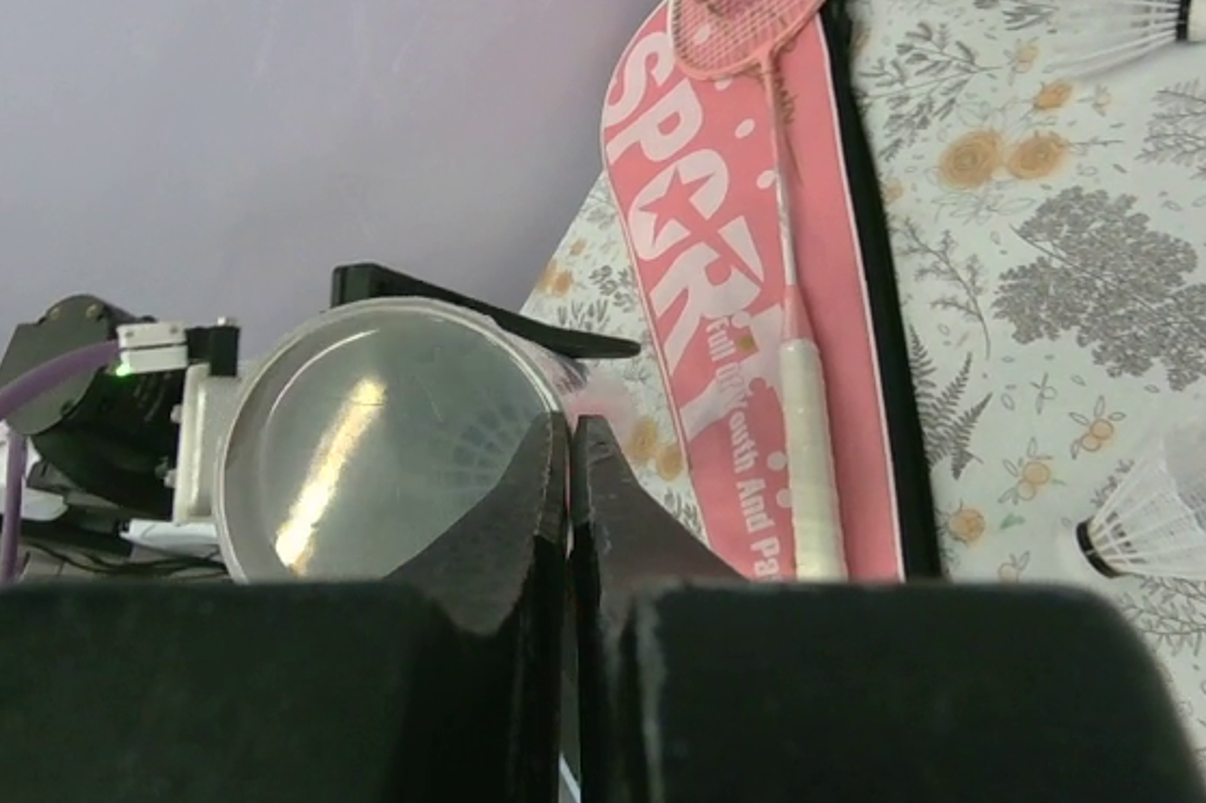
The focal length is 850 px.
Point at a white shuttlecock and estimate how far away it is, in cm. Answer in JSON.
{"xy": [1181, 519], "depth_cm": 34.1}
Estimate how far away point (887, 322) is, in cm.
50.8
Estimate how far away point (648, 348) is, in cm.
68.7
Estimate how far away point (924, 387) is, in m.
0.482
